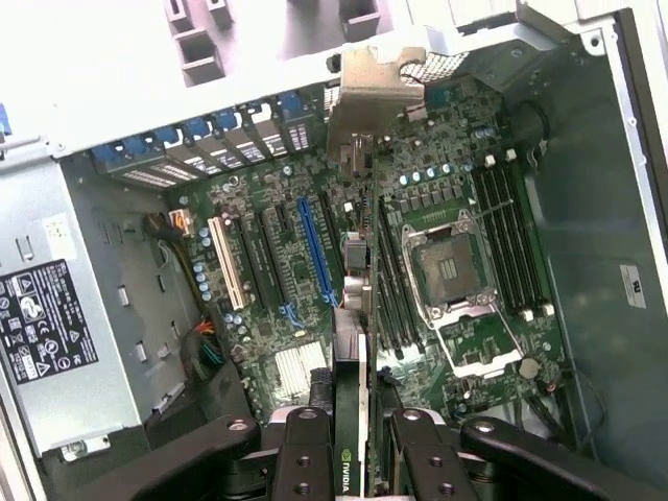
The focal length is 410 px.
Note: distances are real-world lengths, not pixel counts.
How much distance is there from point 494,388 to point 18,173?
0.414 meters

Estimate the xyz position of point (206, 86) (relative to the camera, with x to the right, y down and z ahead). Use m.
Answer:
(-0.071, -0.095, 0.229)

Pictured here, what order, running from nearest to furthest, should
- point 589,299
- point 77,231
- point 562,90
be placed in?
point 77,231, point 562,90, point 589,299

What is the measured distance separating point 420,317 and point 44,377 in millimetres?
295

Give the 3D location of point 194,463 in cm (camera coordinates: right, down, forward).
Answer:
(-2.9, 4.3, 8.4)

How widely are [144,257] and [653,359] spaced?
37.1 cm

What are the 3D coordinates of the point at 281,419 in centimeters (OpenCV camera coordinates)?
(-1.4, 4.4, 11.0)

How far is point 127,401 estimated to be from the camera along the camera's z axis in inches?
9.57

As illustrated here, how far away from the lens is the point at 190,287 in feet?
1.252

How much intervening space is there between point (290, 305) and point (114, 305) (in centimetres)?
15.9

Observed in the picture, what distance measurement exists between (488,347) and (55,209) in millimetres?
367

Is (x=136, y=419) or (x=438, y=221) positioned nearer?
(x=136, y=419)

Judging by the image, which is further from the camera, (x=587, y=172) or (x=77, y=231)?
(x=587, y=172)

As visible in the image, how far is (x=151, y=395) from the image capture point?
0.866 ft

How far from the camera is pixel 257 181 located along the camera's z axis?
15.06 inches

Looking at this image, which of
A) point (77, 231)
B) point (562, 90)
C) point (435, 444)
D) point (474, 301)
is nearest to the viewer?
point (435, 444)

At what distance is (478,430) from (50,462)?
0.265 meters

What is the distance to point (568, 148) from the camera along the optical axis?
0.309 meters

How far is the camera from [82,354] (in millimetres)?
241

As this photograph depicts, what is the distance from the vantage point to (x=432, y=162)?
0.383 meters

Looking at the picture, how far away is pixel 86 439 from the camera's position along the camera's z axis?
243 mm

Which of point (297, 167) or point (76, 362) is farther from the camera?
point (297, 167)

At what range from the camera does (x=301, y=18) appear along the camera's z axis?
389 mm
